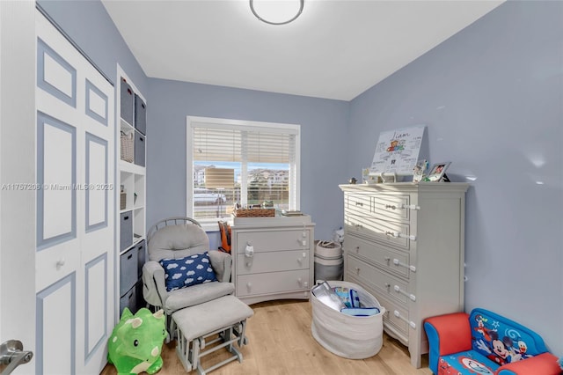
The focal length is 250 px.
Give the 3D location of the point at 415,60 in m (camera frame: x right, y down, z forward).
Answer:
(1.32, -1.25, 2.47)

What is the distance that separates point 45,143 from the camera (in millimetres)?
1166

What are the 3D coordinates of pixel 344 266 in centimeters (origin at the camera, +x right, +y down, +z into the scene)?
(69, 87, 277)

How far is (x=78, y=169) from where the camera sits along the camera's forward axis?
1434 millimetres

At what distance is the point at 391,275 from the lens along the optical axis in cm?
207

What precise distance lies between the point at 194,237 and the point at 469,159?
8.33 feet

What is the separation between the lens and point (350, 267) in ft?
8.70

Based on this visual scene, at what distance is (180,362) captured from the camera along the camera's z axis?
1887mm

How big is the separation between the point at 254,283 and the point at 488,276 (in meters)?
2.02

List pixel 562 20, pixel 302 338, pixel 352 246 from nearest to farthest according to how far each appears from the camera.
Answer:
pixel 562 20, pixel 302 338, pixel 352 246

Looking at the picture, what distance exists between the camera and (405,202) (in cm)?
194

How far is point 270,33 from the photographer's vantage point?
2.07 meters

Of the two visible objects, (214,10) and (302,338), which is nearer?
(214,10)

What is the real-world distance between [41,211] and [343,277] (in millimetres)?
2671

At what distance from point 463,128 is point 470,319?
1454 mm

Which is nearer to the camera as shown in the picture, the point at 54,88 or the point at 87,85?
the point at 54,88

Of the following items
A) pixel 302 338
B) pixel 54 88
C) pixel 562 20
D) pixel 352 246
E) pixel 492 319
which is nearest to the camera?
pixel 54 88

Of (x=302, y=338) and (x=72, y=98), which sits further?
(x=302, y=338)

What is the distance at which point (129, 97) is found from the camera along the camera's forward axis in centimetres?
226

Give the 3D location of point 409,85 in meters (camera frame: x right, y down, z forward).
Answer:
(1.30, -1.03, 2.55)

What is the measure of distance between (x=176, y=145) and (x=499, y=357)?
3.43 meters

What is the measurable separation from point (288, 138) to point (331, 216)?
4.11ft

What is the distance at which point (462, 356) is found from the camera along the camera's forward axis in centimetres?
171
